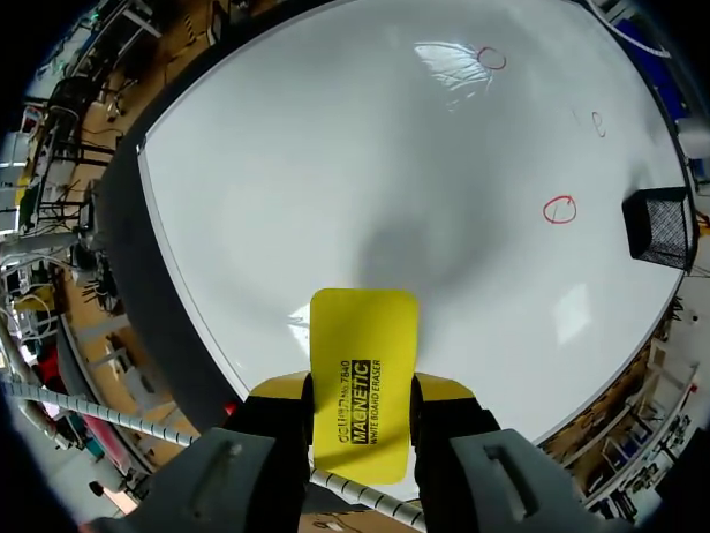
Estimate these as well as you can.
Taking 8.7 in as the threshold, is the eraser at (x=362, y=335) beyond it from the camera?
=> no
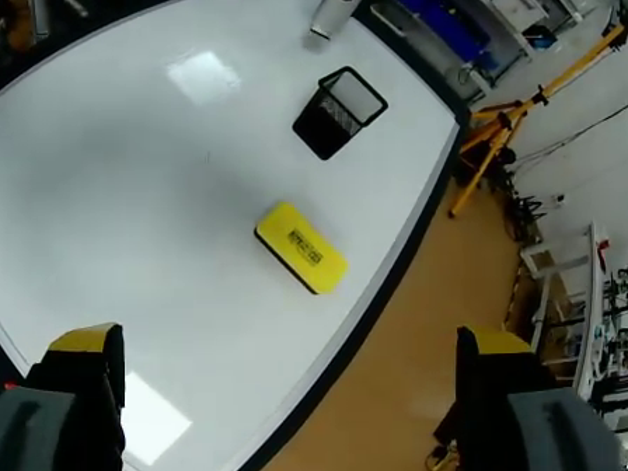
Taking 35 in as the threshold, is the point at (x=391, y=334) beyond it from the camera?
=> yes
